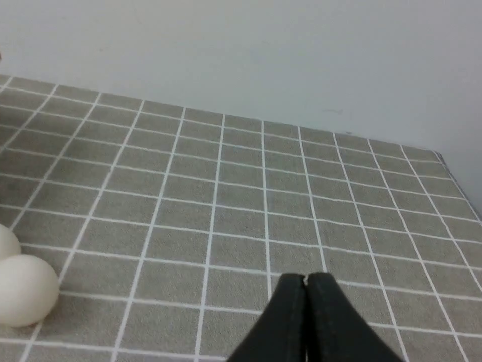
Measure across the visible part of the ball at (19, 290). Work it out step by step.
Actual span ≈ 4.0 cm
Edge pixels: (4, 259), (35, 322)
Span in pixels = sqrt((35 - 4)^2 + (322 - 259)^2) = 70 px
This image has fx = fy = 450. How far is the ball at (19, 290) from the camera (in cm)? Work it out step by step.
Depth = focal length * actual span / span in pixels = 450 * 4.0 / 70 = 25.7 cm
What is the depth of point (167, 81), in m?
0.540
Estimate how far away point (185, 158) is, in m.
0.467
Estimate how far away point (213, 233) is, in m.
0.383
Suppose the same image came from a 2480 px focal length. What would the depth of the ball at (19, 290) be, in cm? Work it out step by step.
Depth = focal length * actual span / span in pixels = 2480 * 4.0 / 70 = 141.7 cm
